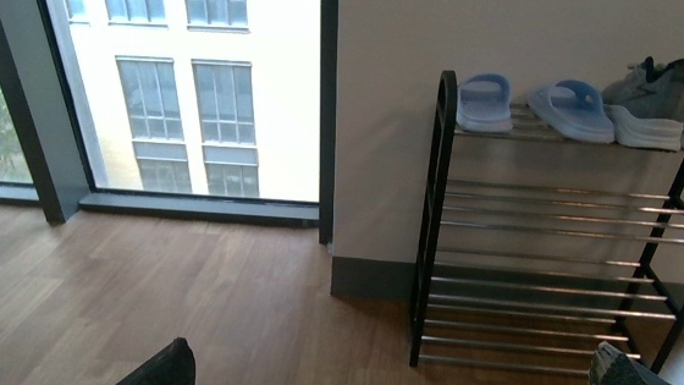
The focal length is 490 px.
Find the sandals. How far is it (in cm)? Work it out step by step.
Pixel: (571, 111)
Opposite edges: (529, 104), (606, 114)
Span in pixels = sqrt((606 - 529)^2 + (114 - 104)^2) = 78 px
True span: about 11.6 cm
Distance from the camera = focal length * true span / span in pixels = 490 * 11.6 / 78 = 72.9 cm
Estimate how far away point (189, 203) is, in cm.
150.7
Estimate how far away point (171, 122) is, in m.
1.49
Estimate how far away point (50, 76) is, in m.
1.36
